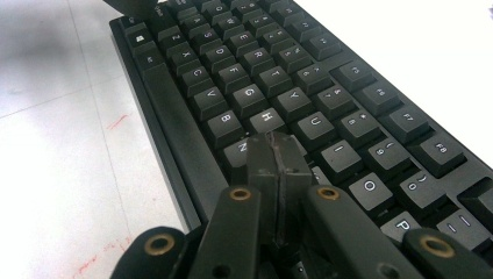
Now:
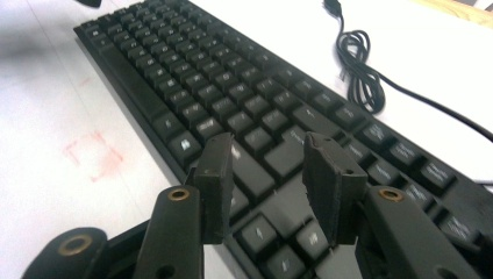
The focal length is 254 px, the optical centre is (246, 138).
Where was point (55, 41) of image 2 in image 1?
[84, 35]
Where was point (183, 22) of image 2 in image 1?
[277, 37]
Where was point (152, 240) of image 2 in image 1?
on the gripper
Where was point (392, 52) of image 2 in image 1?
out of view
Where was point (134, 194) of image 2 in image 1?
out of view
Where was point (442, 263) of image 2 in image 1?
on the gripper
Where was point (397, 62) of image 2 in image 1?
out of view
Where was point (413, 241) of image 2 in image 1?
on the gripper
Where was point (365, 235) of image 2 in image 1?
on the gripper
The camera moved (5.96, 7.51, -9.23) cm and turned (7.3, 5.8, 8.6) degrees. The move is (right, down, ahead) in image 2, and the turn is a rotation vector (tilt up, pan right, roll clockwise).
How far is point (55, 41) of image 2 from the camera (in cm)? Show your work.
In image 1: (84, 35)
Lens distortion: small
Without the rotation = (84, 35) rotated by (-7.3, -5.8, -8.6) degrees = (40, 92)
Disparity in y = 92 − 41 = 51 px
Pixels from centre = 92 − 138 = -46 px
Depth = (focal length × move down − pixels from centre × move ahead) / disparity = (254 × 7.51 − (-46) × (-9.23)) / 51 = (1907.54 − 424.58) / 51 = 1482.96 / 51 = 29.1 cm
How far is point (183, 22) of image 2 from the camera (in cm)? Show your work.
In image 1: (277, 37)
Lens distortion: small
Without the rotation = (277, 37) rotated by (-7.3, -5.8, -8.6) degrees = (238, 72)
Disparity in x = 238 − 183 = 55 px
Pixels from centre = 238 − 246 = -8 px
Depth = (focal length × move right − pixels from centre × move ahead) / disparity = (254 × 5.96 − (-8) × (-9.23)) / 55 = (1513.84 − 73.84) / 55 = 1440 / 55 = 26.2 cm
